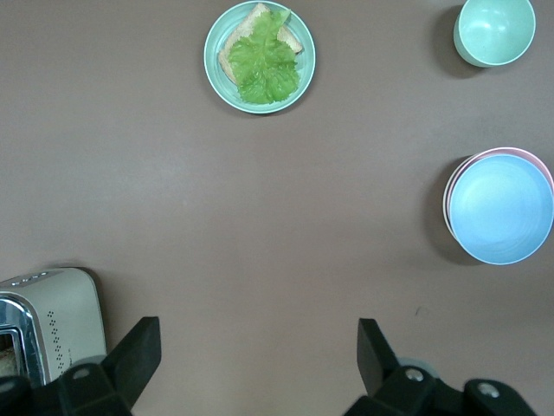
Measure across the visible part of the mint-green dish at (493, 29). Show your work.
Actual size ≈ 13.4 cm
Edges: (454, 33), (534, 33)
Apparent size = 534 - 454 = 80 px
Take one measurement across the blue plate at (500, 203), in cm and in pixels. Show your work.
Actual size ≈ 20.3 cm
Edges: (502, 154), (502, 263)
Apparent size = 263 - 154 = 109 px
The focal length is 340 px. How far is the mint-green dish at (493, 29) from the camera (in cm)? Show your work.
Depth = focal length · actual size / apparent size = 340 · 13.4 / 80 = 57.0 cm
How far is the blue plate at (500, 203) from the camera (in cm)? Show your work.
Depth = focal length · actual size / apparent size = 340 · 20.3 / 109 = 63.3 cm
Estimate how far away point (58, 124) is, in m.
0.608
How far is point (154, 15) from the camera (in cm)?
60.0
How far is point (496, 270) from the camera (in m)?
0.652
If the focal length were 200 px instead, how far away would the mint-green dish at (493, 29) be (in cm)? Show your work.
Depth = focal length · actual size / apparent size = 200 · 13.4 / 80 = 33.5 cm
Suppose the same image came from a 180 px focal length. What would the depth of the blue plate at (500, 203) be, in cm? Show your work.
Depth = focal length · actual size / apparent size = 180 · 20.3 / 109 = 33.5 cm
